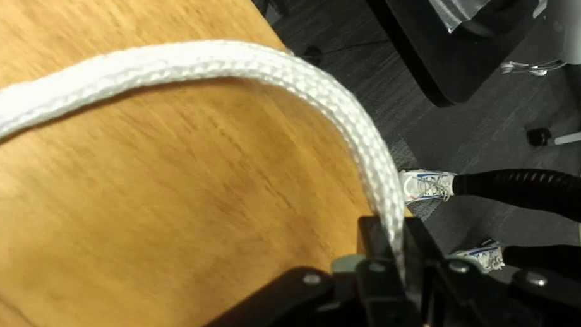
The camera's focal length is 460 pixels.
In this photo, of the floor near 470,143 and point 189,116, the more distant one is the floor near 470,143.
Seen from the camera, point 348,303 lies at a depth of 11.8 centimeters.
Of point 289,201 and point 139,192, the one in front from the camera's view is point 139,192.
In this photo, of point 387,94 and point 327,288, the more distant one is point 387,94.
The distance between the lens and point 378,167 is 16.2 centimeters.
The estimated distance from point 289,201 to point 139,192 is 6.2 centimeters.
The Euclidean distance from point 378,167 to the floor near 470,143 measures 146.4 centimeters.
